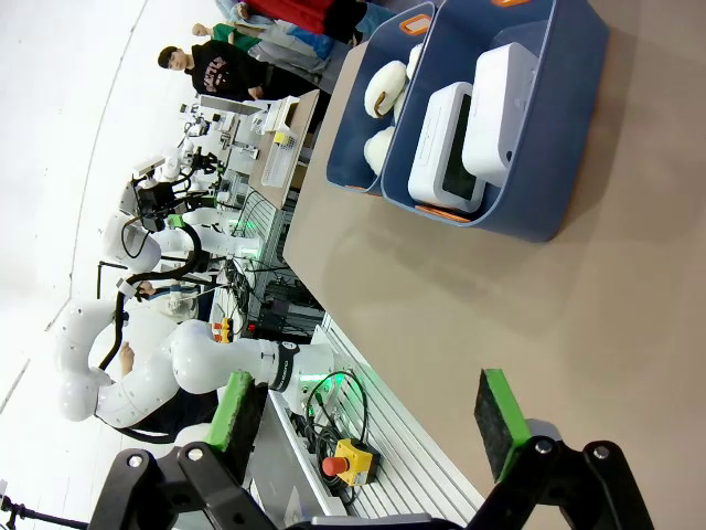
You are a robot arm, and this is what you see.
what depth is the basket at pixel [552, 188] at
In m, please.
roughly 0.303 meters
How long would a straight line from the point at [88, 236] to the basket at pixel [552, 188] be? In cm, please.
roughly 520.6 centimeters
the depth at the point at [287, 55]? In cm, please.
roughly 390.0 centimeters
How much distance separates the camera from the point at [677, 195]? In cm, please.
roughly 22.8 centimeters
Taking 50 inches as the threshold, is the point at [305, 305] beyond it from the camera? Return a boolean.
true
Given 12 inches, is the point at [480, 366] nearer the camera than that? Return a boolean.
false
